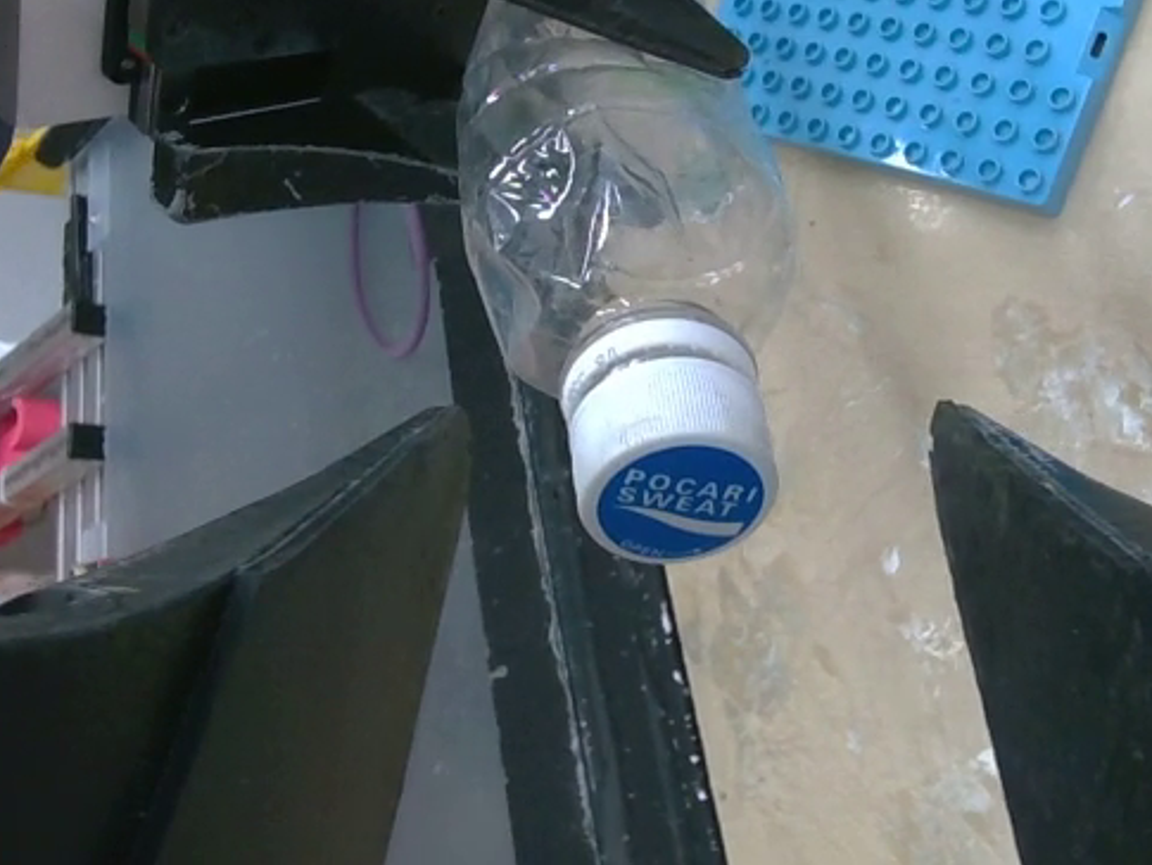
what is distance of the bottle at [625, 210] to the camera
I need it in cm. 15.4 cm
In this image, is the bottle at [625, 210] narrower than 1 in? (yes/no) No
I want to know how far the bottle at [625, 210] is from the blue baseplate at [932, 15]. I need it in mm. 267 mm
